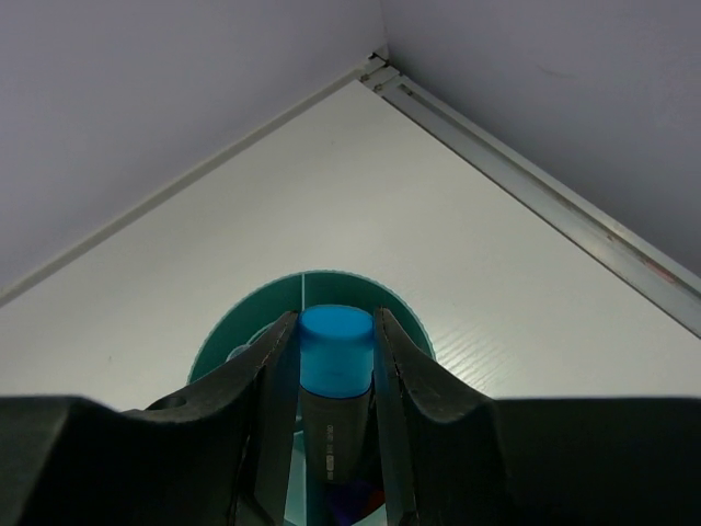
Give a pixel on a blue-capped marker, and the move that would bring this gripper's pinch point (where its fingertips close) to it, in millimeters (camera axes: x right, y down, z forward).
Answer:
(332, 356), offset (-2, 11, -2)

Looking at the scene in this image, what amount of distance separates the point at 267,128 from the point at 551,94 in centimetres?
31.9

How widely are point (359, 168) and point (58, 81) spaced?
11.45 inches

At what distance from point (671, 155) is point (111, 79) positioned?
49.0 centimetres

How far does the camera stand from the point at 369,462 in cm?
19.6

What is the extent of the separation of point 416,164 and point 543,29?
0.15 metres

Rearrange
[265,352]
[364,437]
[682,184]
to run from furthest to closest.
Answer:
1. [682,184]
2. [364,437]
3. [265,352]

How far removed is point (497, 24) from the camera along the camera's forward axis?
1.254ft

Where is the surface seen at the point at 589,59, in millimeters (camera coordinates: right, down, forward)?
(180, -157, 325)

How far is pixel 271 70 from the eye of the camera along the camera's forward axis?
50.5cm

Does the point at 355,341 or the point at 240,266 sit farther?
the point at 240,266

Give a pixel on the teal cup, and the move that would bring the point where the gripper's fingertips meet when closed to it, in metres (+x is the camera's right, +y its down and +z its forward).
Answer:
[340,287], offset (-0.003, -0.006, 0.121)

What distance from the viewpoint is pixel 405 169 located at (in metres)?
0.43

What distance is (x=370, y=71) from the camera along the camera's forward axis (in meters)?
0.55

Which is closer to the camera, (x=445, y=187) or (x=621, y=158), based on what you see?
(x=621, y=158)

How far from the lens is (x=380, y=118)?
481 mm

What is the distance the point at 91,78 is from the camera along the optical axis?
40.5cm

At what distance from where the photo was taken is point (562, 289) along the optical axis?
33.1 centimetres

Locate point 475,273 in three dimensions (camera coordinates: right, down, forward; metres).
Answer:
(0.101, 0.006, 0.356)
